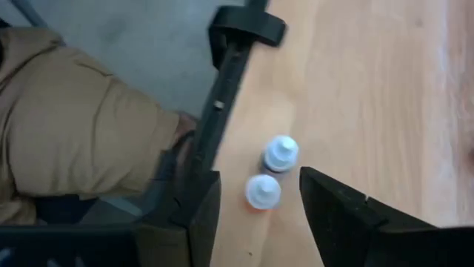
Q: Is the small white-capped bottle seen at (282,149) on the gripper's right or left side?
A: Right
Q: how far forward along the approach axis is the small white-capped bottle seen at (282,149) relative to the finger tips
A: Roughly 13 millimeters
